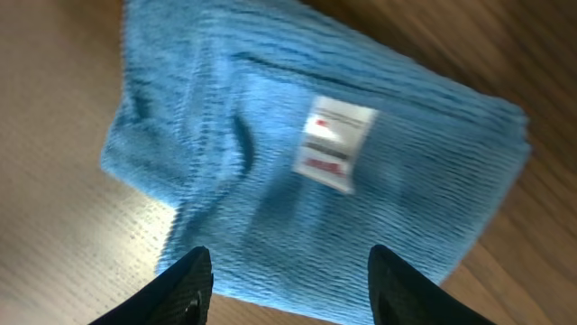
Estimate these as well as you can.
Calculate the distance from the surface at (x=74, y=288) to the surface at (x=526, y=283).
=> 269 millimeters
Which lies at a shorter distance from the camera: the surface at (x=445, y=187) or the surface at (x=27, y=129)?
=> The surface at (x=445, y=187)
Find the depth of the surface at (x=74, y=288).
=> 186 millimeters
Along the viewing direction, how far away is the surface at (x=526, y=283)?
=> 158 millimeters
Range to the surface at (x=560, y=296)?
=> 158 millimeters
How far away from the viewer does the surface at (x=526, y=286) sit?
=> 158 millimeters
How far off is the surface at (x=409, y=178) from whoever took this picture?
=> 121 millimeters
